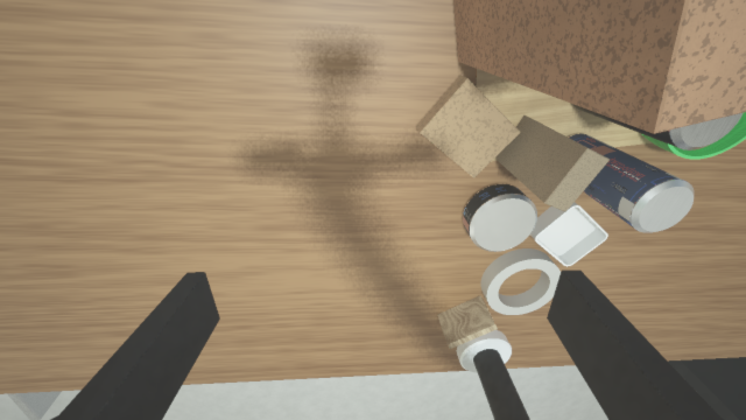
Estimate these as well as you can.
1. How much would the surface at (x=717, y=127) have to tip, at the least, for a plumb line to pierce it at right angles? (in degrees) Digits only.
0
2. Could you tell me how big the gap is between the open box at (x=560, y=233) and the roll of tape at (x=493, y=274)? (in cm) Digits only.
0.7
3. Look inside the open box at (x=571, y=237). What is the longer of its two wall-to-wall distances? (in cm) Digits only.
8.1
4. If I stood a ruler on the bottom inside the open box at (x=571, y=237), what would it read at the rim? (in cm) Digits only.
2.1
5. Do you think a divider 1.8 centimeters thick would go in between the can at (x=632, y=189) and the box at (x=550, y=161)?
yes
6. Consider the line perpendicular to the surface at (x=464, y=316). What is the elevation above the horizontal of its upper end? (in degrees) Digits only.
0
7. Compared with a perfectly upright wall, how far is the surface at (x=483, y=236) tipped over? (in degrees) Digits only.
90
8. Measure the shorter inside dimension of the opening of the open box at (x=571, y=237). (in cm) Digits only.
6.3
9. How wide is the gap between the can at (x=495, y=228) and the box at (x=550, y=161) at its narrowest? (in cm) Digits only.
2.3
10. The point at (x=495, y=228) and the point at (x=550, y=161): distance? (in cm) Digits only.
11.9
